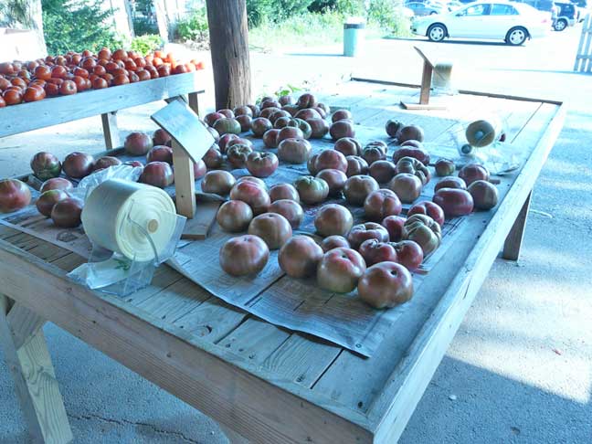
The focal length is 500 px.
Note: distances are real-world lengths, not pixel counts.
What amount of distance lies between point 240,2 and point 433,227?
282cm

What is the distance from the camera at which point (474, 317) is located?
9.17ft

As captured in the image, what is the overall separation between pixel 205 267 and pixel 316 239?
0.36 m

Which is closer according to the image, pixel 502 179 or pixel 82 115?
pixel 502 179

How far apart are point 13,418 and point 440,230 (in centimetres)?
190

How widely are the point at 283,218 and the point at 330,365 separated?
1.85 ft

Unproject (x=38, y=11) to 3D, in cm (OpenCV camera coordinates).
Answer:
(-413, -338, 805)

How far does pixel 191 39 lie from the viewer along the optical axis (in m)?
14.3

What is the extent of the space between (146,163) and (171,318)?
3.96ft

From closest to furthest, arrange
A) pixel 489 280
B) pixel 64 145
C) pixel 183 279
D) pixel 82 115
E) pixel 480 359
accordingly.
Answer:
1. pixel 183 279
2. pixel 480 359
3. pixel 489 280
4. pixel 82 115
5. pixel 64 145

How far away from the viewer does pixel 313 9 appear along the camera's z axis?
1895cm

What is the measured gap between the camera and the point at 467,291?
4.59 ft

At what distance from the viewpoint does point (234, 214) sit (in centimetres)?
158

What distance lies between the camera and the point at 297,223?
1.62 meters

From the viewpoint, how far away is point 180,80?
14.9 ft

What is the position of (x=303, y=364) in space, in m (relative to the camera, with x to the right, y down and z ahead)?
(0.02, 0.30, 1.05)

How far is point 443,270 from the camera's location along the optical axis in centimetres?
141

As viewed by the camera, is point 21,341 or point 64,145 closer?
point 21,341

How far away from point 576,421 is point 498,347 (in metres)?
0.51

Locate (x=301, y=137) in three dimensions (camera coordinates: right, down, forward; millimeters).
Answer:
(24, -398, 2361)

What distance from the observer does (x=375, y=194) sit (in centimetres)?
168

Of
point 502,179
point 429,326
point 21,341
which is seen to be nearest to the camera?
point 429,326

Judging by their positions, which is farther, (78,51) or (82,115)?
(78,51)
